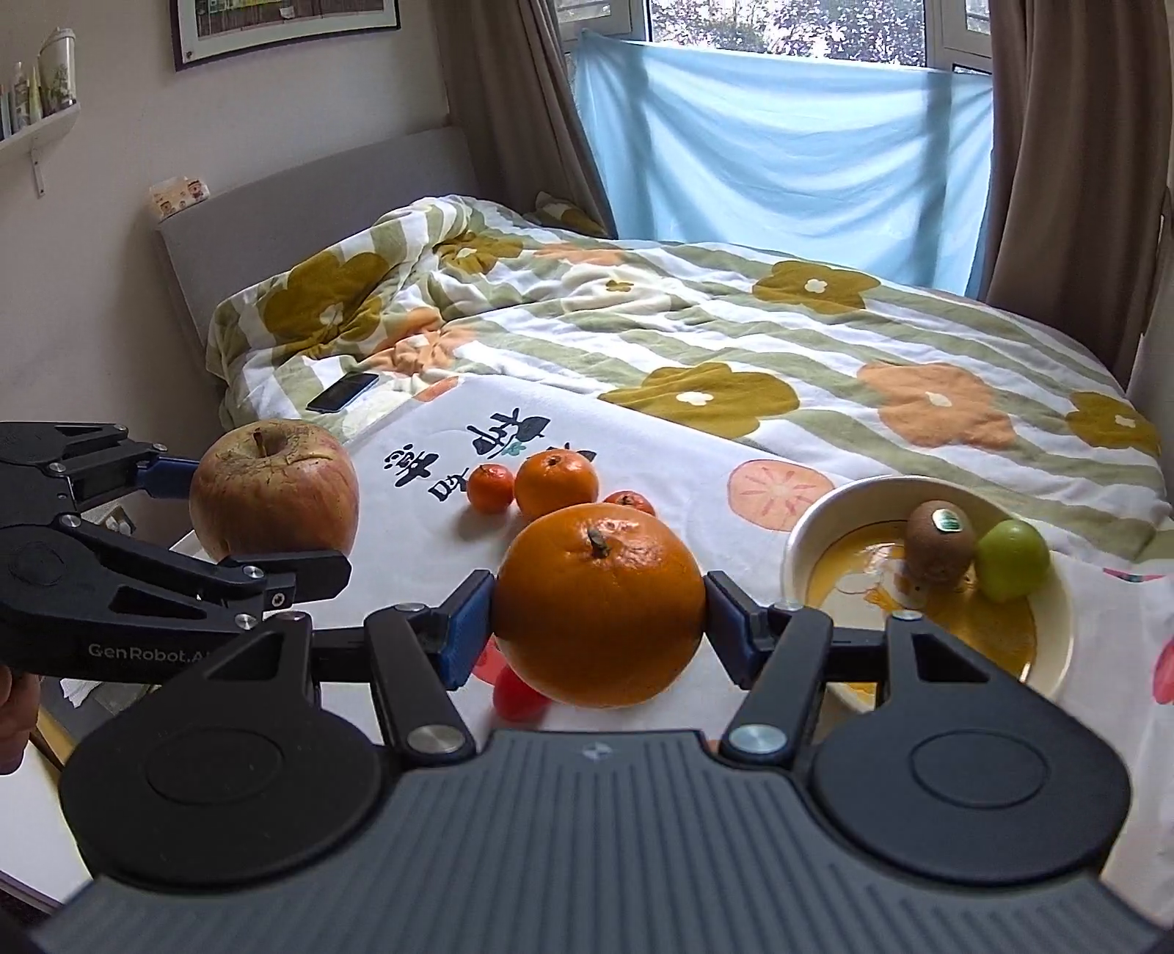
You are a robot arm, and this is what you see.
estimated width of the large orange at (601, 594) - 5.0 centimeters
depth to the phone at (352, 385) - 97.5 centimeters
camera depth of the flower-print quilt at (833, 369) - 86.3 centimeters
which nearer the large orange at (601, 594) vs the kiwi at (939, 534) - the large orange
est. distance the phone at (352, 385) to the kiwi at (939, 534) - 98.1 centimeters
